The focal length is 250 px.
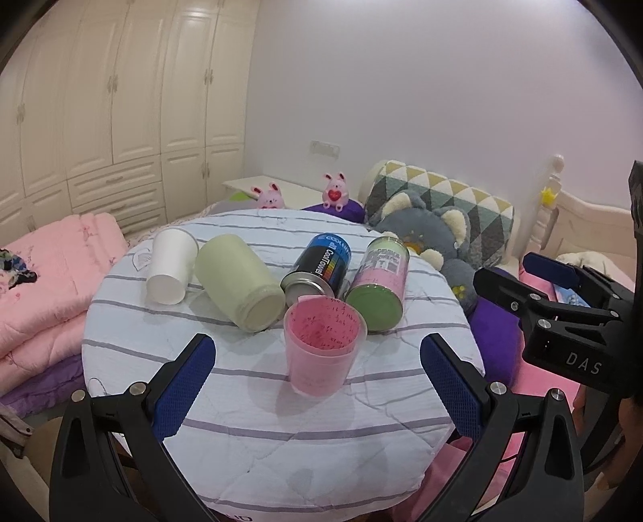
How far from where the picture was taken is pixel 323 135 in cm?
143.3

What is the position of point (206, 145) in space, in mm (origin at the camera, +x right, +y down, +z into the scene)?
(-921, -990, 1758)

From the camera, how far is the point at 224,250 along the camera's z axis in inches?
10.36

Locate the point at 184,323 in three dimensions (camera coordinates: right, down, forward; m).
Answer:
(-0.150, 0.067, 0.248)

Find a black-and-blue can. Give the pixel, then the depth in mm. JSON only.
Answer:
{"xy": [317, 269], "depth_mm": 261}

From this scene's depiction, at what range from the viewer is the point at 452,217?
821 millimetres

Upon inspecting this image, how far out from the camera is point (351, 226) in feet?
1.736

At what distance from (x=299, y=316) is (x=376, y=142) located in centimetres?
128.1

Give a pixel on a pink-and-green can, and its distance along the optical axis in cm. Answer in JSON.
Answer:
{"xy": [378, 285], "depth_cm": 24.6}

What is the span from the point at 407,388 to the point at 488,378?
0.381 m

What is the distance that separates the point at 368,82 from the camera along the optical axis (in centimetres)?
109.1

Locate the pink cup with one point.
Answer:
(324, 345)

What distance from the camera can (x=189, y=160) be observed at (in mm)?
1710

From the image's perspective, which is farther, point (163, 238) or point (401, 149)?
point (401, 149)

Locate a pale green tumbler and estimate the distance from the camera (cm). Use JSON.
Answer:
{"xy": [241, 287], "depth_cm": 23.4}

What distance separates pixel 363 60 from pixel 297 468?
1624mm

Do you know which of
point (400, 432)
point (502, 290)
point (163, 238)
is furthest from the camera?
point (163, 238)

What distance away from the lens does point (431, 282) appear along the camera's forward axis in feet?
1.197

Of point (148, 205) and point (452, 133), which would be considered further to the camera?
point (148, 205)

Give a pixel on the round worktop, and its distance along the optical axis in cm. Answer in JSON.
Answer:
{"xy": [281, 434], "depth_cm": 15.8}

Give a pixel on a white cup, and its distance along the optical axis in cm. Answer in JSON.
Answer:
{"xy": [168, 267], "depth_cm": 25.2}

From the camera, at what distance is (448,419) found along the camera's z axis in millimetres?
167

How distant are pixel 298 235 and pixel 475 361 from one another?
14.31 inches
